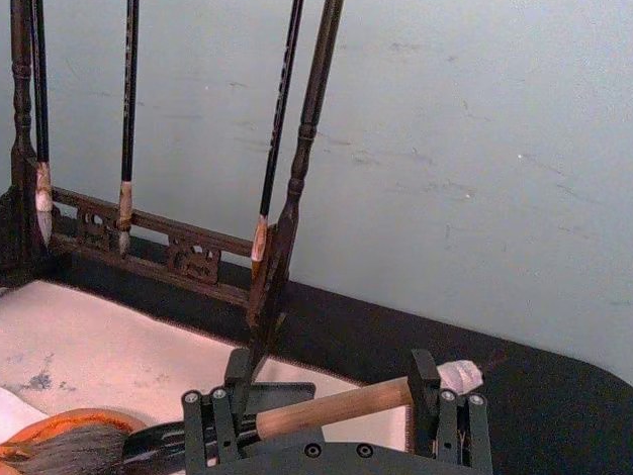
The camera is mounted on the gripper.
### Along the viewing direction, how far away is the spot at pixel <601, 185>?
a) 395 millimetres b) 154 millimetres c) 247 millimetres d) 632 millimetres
a

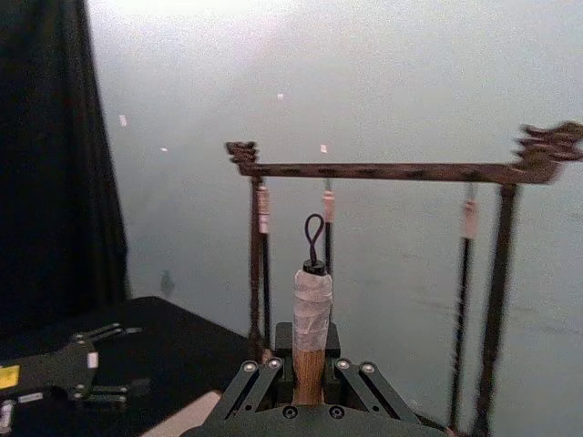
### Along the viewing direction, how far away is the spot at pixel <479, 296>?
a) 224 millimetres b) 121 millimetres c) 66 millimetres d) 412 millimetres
d

